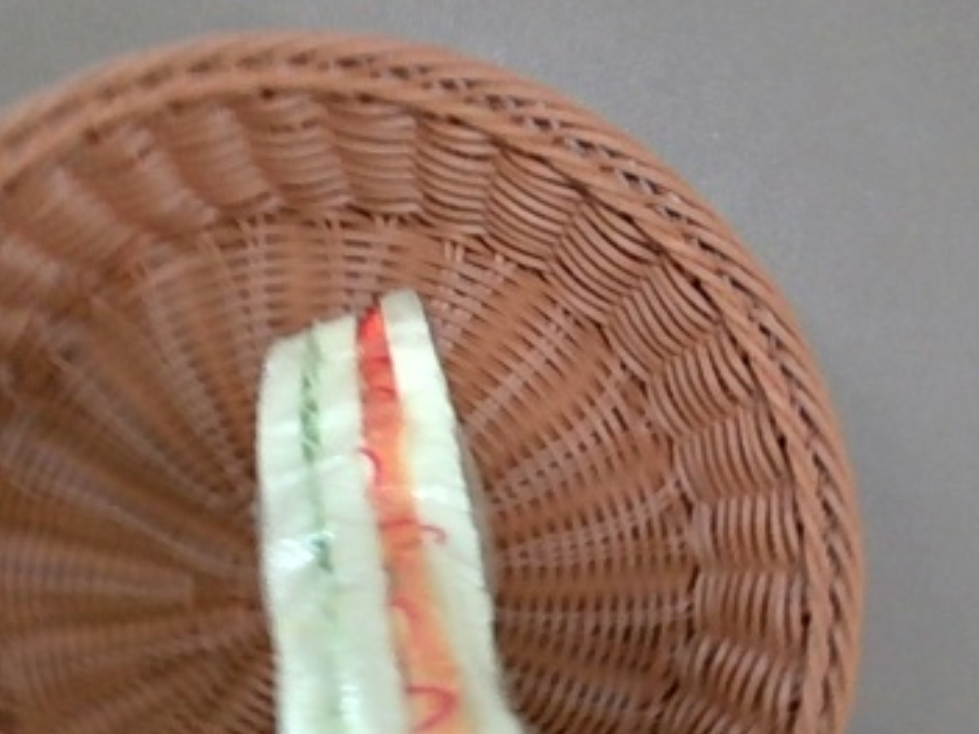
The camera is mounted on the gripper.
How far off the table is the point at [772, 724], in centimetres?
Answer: 5.0
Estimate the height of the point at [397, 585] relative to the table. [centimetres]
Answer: 9.5
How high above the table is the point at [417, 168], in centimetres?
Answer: 3.0
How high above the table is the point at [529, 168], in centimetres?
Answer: 4.6
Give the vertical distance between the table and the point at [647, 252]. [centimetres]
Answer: 4.6
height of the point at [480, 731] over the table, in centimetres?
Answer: 11.9
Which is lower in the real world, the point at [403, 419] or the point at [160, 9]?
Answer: point at [160, 9]
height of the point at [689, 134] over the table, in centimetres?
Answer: 0.0
